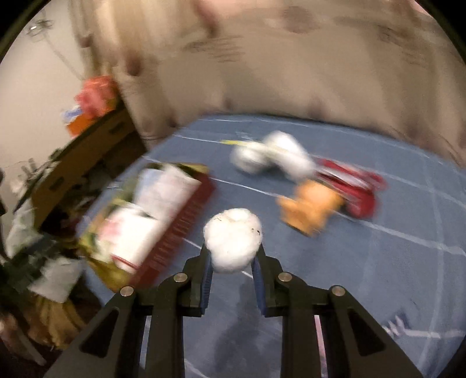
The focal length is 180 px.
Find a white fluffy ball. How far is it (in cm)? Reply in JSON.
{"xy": [233, 233], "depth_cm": 10.8}
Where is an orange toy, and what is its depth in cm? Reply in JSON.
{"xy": [306, 213], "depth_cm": 18.1}
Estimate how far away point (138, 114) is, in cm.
63.5
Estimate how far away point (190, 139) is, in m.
0.502
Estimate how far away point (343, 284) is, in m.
0.148
